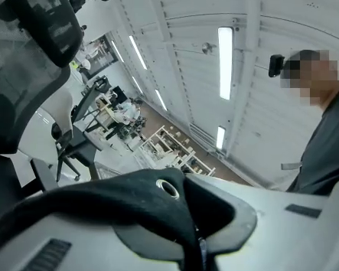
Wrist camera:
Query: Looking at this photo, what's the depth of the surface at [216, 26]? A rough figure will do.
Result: The surface at [216, 26] sits about 1.2 m away.
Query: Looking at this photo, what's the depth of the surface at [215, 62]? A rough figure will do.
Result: The surface at [215, 62] sits about 1.9 m away.
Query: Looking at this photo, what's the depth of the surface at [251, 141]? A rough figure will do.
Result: The surface at [251, 141] sits about 2.8 m away.
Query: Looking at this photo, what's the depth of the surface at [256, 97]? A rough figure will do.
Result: The surface at [256, 97] sits about 1.7 m away.
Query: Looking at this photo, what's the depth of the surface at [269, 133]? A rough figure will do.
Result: The surface at [269, 133] sits about 2.1 m away.
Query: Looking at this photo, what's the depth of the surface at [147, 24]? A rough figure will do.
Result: The surface at [147, 24] sits about 2.3 m away.
